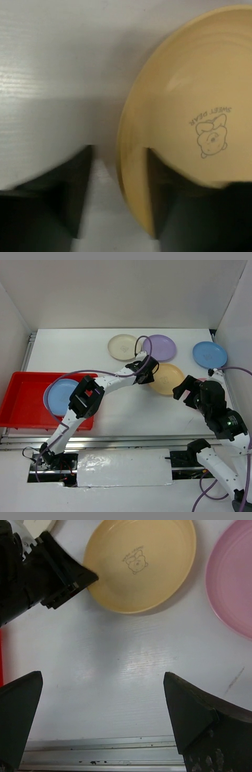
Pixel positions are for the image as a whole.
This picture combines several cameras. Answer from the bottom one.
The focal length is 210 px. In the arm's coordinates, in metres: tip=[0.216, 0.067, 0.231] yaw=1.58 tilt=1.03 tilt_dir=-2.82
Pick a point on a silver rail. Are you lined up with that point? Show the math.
Silver rail: pixel (105, 760)
Going straight down, the gripper lands at: (169, 672)
Error right in the picture ~ -0.121 m
Error up in the picture ~ -0.163 m
Picture right, in the arm's axes = (cos(yaw), sin(yaw)) = (cos(1.58), sin(1.58)) = (-0.009, 1.000)
Picture up, in the arm's axes = (-sin(yaw), cos(yaw)) = (-1.000, -0.009)
Move = error right * picture right + error up * picture up = -0.121 * (-0.009, 1.000) + (-0.163) * (-1.000, -0.009) = (0.164, -0.120) m
Target = tip + move = (0.216, 0.067) + (0.164, -0.120) = (0.380, -0.053) m
Distance to move = sqrt(0.164**2 + (-0.120)**2) = 0.203 m
Lined up (within 0.02 m)? 0.203 >= 0.02, so no
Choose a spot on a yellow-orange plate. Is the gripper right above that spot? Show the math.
Yellow-orange plate: pixel (140, 563)
Going straight down, the gripper lands at: (169, 672)
Error right in the picture ~ -0.044 m
Error up in the picture ~ 0.187 m
Picture right, in the arm's axes = (cos(yaw), sin(yaw)) = (cos(1.58), sin(1.58)) = (-0.009, 1.000)
Picture up, in the arm's axes = (-sin(yaw), cos(yaw)) = (-1.000, -0.009)
Move = error right * picture right + error up * picture up = -0.044 * (-0.009, 1.000) + 0.187 * (-1.000, -0.009) = (-0.187, -0.046) m
Target = tip + move = (0.216, 0.067) + (-0.187, -0.046) = (0.029, 0.021) m
Distance to move = sqrt((-0.187)**2 + (-0.046)**2) = 0.193 m
Lined up (within 0.02 m)? 0.193 >= 0.02, so no
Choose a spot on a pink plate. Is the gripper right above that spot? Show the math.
Pink plate: pixel (247, 591)
Going straight down, the gripper lands at: (169, 672)
Error right in the picture ~ 0.112 m
Error up in the picture ~ 0.115 m
Picture right, in the arm's axes = (cos(yaw), sin(yaw)) = (cos(1.58), sin(1.58)) = (-0.009, 1.000)
Picture up, in the arm's axes = (-sin(yaw), cos(yaw)) = (-1.000, -0.009)
Move = error right * picture right + error up * picture up = 0.112 * (-0.009, 1.000) + 0.115 * (-1.000, -0.009) = (-0.116, 0.111) m
Target = tip + move = (0.216, 0.067) + (-0.116, 0.111) = (0.100, 0.178) m
Distance to move = sqrt((-0.116)**2 + 0.111**2) = 0.161 m
Lined up (within 0.02 m)? 0.161 >= 0.02, so no
